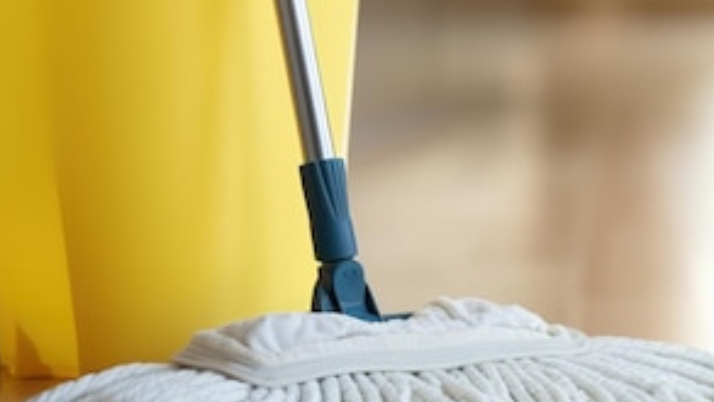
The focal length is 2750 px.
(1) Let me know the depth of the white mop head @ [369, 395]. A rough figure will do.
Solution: 1.4 metres
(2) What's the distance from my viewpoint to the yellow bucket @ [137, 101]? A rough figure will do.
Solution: 1.6 metres
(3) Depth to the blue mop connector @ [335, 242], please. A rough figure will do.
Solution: 1.5 metres
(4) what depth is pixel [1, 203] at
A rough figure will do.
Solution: 1.6 metres
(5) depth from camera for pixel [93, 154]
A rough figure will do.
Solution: 1.6 metres
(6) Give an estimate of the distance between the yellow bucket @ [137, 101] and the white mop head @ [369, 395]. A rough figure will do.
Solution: 0.3 metres
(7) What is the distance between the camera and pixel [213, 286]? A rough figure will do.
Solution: 1.6 metres
